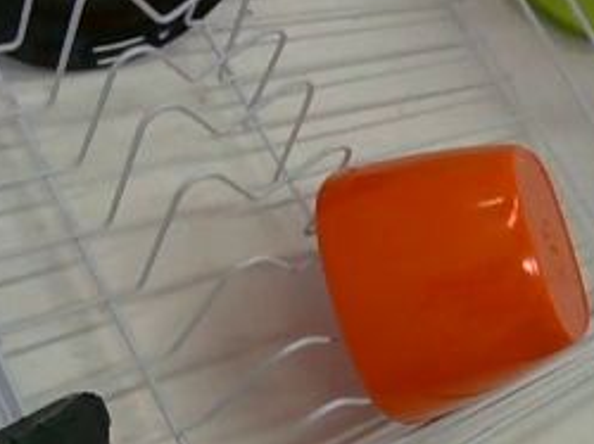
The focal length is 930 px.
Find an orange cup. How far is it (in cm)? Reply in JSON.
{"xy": [457, 288], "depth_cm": 34.1}
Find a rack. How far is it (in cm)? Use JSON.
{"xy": [103, 224], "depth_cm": 40.6}
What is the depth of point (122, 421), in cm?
37.7
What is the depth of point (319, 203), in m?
0.365
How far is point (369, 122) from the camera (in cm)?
52.2
